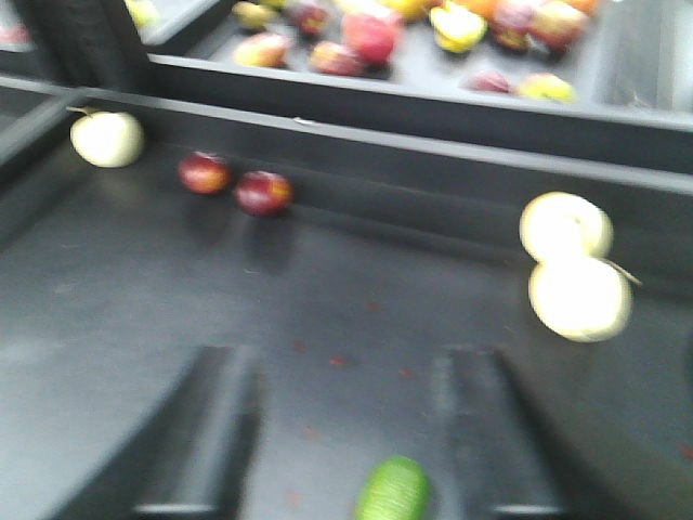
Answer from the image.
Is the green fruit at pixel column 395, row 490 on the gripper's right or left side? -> Easy: right.
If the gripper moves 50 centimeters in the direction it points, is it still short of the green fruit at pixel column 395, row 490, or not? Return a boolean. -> False
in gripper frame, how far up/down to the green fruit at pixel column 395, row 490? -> Go 26.6 centimeters down.
